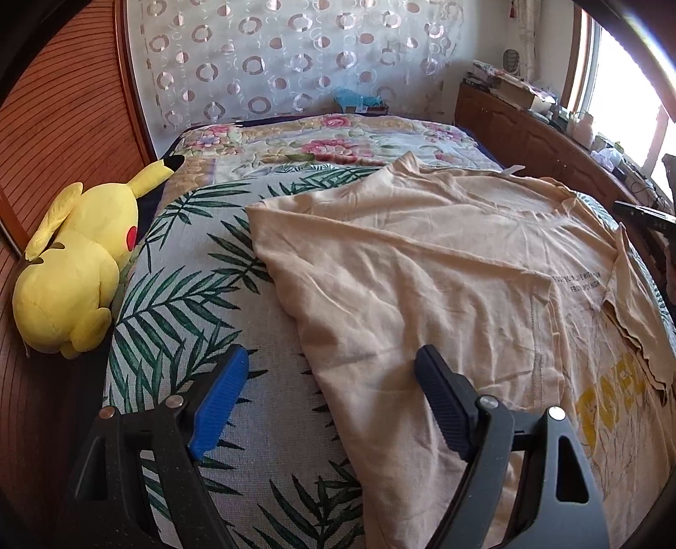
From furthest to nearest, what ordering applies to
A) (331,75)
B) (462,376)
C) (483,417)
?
(331,75)
(462,376)
(483,417)

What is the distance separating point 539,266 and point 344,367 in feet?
0.541

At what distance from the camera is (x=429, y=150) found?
2.869ft

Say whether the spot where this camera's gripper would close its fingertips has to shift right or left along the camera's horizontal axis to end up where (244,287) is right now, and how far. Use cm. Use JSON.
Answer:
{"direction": "left", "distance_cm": 4.7}

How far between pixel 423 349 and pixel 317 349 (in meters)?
0.044

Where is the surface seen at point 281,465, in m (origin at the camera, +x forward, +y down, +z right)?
(0.086, 0.074, -0.020)

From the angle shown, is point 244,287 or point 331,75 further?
point 331,75

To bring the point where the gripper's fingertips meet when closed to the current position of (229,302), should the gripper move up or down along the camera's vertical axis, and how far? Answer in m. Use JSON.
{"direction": "up", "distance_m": 0.025}

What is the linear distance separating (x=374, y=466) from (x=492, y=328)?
0.091 m

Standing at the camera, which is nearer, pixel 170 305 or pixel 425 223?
pixel 170 305

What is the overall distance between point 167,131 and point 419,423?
204.9 cm

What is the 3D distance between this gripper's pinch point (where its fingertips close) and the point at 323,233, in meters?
0.065

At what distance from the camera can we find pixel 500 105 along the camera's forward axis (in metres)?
1.098

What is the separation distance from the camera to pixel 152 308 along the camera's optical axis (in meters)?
0.127

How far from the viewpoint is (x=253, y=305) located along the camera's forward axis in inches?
5.15

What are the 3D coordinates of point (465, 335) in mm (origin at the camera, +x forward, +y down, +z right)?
(115, 26, 67)

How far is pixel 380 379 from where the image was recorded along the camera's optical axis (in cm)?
10.2

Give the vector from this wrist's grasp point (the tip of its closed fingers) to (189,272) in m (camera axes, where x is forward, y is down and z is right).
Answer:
(0.013, -0.042, -0.086)

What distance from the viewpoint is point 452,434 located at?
0.067 metres

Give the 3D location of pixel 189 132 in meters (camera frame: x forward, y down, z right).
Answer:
(0.876, -0.661, -0.621)

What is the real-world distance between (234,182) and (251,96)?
164.2 cm

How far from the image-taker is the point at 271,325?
12.5cm

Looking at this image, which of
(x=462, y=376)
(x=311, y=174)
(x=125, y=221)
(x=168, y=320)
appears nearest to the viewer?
(x=462, y=376)

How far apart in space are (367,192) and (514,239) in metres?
0.121

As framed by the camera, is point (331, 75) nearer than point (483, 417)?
No

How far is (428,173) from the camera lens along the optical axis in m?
0.209

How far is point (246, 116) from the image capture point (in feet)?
4.645
